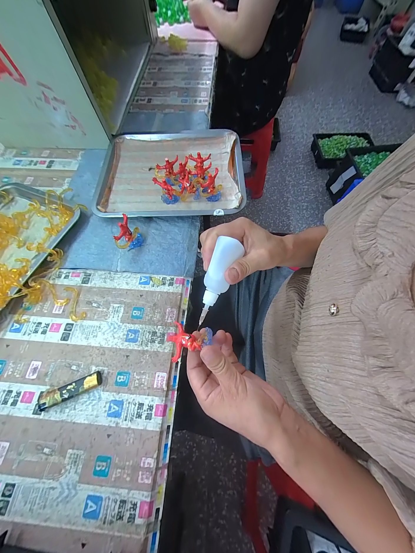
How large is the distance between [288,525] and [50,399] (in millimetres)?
478

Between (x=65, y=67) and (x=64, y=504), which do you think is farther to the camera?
(x=65, y=67)

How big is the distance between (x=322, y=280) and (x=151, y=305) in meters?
0.262

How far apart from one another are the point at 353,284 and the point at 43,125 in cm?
68.9

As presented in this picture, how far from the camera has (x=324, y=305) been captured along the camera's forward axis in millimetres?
236

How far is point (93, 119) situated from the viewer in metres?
0.412

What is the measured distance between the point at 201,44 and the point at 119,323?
3.244 ft

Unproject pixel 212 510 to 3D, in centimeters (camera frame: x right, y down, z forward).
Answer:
(2.1, 89.7, 70.6)

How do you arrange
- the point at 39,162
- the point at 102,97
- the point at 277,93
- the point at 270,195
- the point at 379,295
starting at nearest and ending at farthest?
1. the point at 379,295
2. the point at 39,162
3. the point at 102,97
4. the point at 277,93
5. the point at 270,195

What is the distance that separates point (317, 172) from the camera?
4.620ft

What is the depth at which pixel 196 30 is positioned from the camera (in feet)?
2.317

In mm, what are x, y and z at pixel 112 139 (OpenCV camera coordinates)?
(-234, -336, 453)

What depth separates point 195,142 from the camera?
0.459 meters

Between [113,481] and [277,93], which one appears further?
[277,93]

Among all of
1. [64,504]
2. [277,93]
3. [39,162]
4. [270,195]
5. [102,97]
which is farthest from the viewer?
[270,195]

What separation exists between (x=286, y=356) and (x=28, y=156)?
0.731 meters

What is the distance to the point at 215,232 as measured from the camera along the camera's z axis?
0.698 ft

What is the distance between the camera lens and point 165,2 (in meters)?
0.755

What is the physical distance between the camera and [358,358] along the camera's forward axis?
18.0 centimetres

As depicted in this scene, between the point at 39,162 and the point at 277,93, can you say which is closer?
the point at 39,162

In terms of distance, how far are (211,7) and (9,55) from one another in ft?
2.658

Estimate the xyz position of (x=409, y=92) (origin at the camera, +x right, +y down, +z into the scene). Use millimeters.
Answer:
(1782, -1621, 1624)

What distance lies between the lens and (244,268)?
8.17 inches
